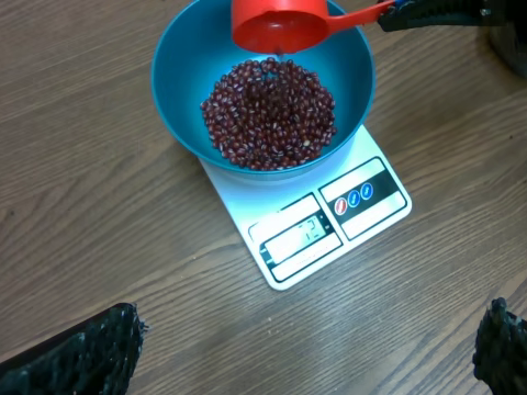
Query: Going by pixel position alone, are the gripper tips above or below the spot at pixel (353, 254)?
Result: In the picture, the gripper tips are below the spot at pixel (353, 254).
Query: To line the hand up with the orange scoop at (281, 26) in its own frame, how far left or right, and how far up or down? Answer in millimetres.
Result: It's 21 mm left and 71 mm up in the gripper's frame.
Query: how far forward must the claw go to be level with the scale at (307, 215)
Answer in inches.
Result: 8.3 in.
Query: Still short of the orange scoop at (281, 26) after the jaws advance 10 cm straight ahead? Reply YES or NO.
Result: YES.
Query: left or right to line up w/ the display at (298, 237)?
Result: That's left.
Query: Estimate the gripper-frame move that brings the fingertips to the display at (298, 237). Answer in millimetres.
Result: Using the gripper's own axes, the move from the fingertips to the display at (298, 237) is 15 mm left, 99 mm down and 199 mm forward.
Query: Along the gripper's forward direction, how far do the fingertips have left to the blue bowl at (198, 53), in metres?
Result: 0.258 m along the approach axis.
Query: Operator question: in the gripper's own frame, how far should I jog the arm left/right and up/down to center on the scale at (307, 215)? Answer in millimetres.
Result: In the gripper frame, pointing the fingers straight at the scale at (307, 215) calls for a shift of 6 mm left and 84 mm down.
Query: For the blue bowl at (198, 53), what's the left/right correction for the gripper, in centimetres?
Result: Around 10.1 cm left.
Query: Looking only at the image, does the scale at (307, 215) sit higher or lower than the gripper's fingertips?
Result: The scale at (307, 215) is higher in the image.
